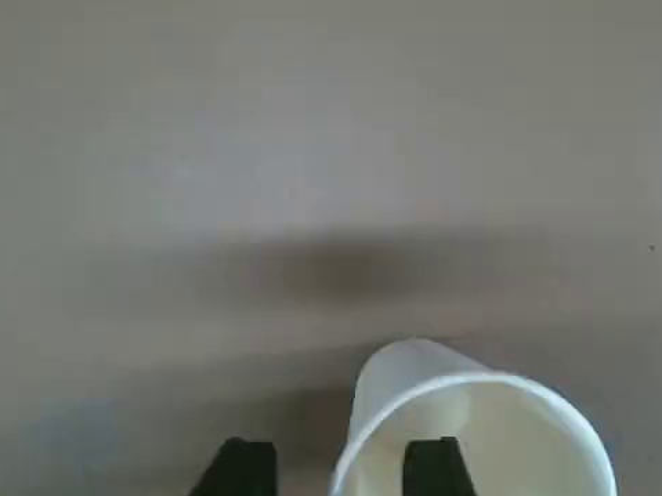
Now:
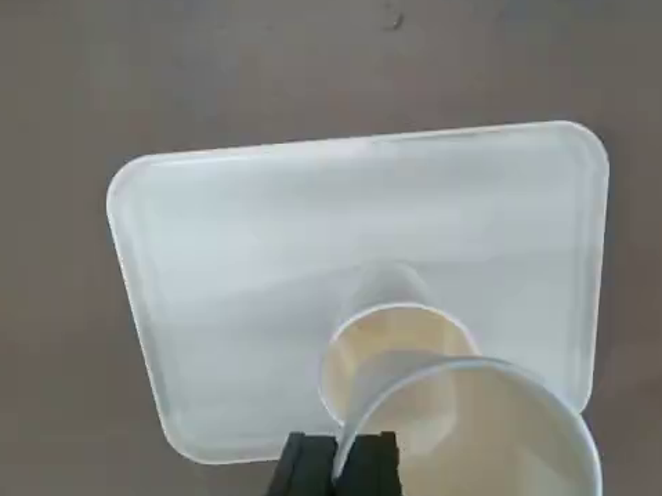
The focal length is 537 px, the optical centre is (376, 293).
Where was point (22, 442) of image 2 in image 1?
out of view
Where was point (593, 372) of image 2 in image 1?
out of view
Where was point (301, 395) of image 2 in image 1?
out of view
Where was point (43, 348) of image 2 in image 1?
out of view
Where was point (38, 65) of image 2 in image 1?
out of view
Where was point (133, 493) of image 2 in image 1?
out of view
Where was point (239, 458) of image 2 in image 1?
out of view
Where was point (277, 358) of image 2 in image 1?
out of view
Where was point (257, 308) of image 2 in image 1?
out of view
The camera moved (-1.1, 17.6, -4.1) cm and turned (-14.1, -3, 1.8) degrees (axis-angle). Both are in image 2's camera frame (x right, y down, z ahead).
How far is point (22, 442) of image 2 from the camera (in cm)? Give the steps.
In image 1: out of view, so can't triangulate
Estimated depth ≈ 38.4 cm
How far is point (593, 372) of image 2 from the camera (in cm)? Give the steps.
In image 1: out of view, so can't triangulate
Estimated depth ≈ 38.5 cm
